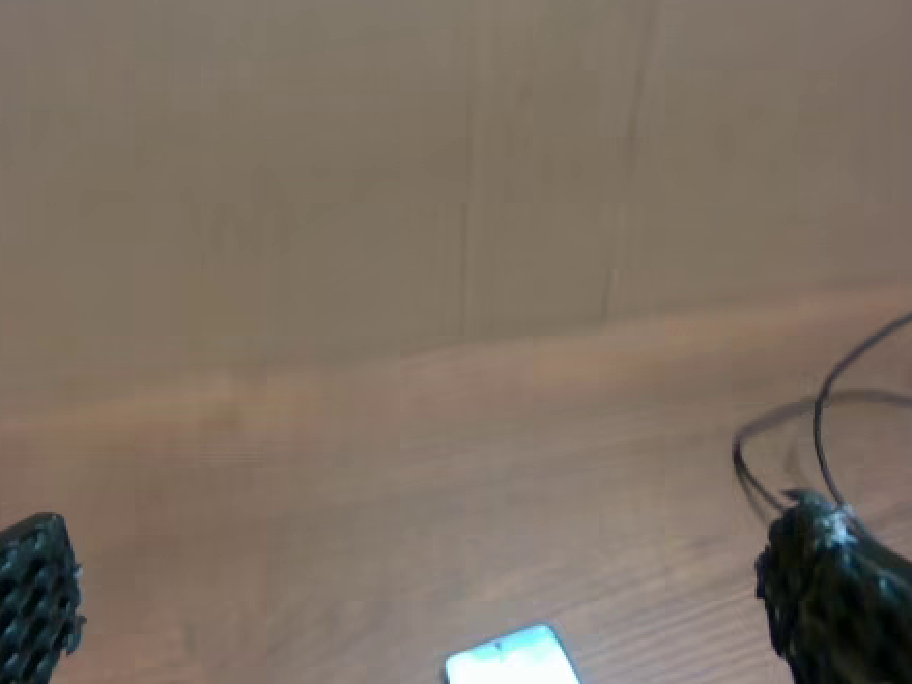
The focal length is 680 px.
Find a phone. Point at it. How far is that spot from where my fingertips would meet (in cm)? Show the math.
Where the fingertips would meet: pixel (395, 550), depth ~ 9.5 cm
Phone: pixel (521, 649), depth ~ 41.6 cm
Forward = object depth - fingertip depth = 41.6 - 9.5 = 32.1 cm
Right of the fingertips ~ 7.5 cm
Down from the fingertips ~ 17.6 cm
Straight-line distance = sqrt(forward**2 + right**2 + down**2) = sqrt(32.1**2 + 7.5**2 + 17.6**2) = 37.4 cm
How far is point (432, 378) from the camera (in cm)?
63.2
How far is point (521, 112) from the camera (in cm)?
54.9
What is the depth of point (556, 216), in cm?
61.0
